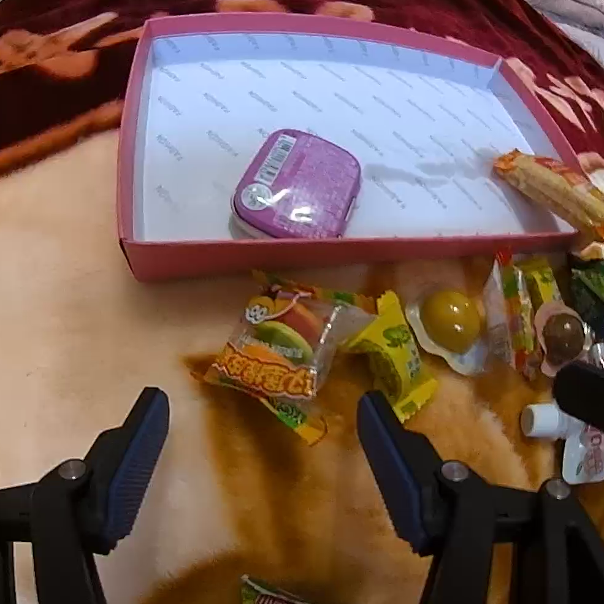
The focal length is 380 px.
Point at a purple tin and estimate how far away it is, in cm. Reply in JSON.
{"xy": [297, 183], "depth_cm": 15.1}
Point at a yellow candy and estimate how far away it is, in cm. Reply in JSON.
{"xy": [392, 359], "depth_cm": 12.6}
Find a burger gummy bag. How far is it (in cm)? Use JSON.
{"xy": [276, 349], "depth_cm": 12.0}
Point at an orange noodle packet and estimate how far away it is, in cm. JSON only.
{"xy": [561, 192], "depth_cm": 15.0}
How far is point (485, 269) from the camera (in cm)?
17.0
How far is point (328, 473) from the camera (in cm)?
12.8
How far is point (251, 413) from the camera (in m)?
0.134
